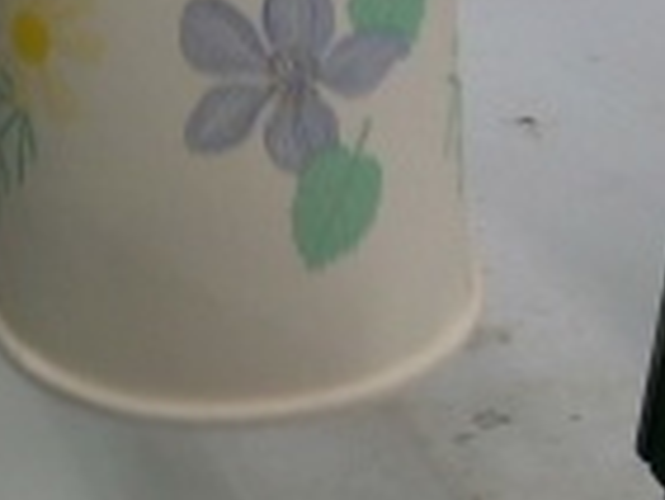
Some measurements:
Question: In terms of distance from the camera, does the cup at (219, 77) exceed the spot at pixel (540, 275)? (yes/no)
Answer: no

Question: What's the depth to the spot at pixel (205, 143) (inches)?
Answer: Looks like 4.7 in.

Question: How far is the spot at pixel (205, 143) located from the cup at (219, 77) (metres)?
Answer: Estimated: 0.008 m.

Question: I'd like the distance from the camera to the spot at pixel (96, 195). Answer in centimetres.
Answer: Maybe 12.4 cm.

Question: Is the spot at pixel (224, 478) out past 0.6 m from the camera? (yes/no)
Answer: no

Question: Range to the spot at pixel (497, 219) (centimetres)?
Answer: Maybe 32.2 cm.

